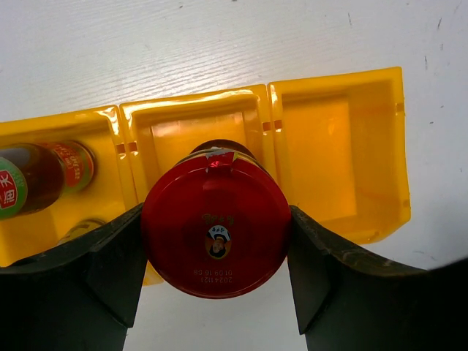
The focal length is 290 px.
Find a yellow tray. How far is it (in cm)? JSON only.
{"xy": [325, 134], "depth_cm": 32.3}
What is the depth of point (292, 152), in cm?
32.2
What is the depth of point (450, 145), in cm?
34.4
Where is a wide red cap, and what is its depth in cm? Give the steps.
Location: (216, 215)
Opposite edges: (157, 270), (274, 183)
Span in the image = √((274 − 157)² + (270 − 183)²) = 146 px
Physical span ≈ 6.3 cm
Depth = focal length × physical span / span in the image = 290 × 6.3 / 146 = 12.5 cm
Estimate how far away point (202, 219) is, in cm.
11.7
